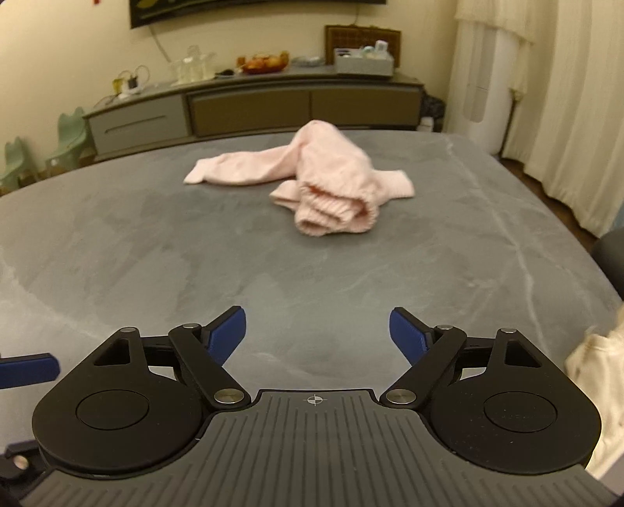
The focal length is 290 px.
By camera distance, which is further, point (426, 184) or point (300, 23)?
point (300, 23)

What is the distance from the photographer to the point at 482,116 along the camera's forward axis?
4.203 ft

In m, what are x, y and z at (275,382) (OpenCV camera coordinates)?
(-0.031, 0.091, 0.193)

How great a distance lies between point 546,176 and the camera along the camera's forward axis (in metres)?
1.201

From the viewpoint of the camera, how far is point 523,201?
0.382 metres

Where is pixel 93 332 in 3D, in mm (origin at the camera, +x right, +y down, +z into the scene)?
(-213, 74, 208)

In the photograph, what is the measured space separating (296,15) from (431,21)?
2.589 feet

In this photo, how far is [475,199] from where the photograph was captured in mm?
372

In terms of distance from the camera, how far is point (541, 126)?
112.5 centimetres

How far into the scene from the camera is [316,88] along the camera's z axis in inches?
46.43

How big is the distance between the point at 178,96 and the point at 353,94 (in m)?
0.830

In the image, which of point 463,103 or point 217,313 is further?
point 463,103

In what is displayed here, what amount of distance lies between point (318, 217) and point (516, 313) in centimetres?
22.5

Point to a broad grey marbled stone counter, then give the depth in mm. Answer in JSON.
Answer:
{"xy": [116, 249], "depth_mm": 290}

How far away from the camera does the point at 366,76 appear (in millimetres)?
1187

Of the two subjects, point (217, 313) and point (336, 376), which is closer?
point (336, 376)

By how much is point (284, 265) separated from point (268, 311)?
0.175 feet

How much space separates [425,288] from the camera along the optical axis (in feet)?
0.846
